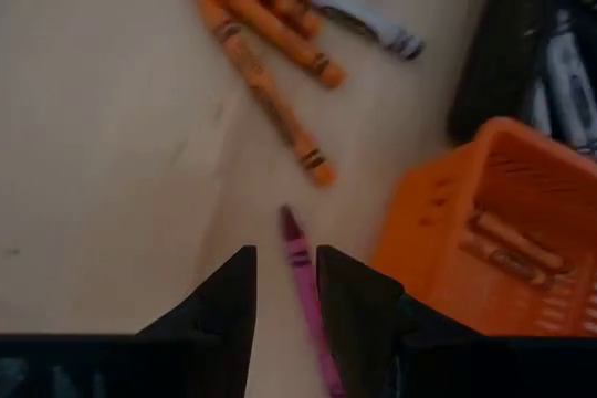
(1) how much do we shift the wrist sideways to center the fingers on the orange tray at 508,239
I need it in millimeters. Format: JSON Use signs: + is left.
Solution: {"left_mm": -109}
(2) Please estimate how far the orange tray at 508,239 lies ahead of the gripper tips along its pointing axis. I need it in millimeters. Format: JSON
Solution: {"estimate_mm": 59}
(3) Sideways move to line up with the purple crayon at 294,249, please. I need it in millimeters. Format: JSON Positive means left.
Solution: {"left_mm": -4}
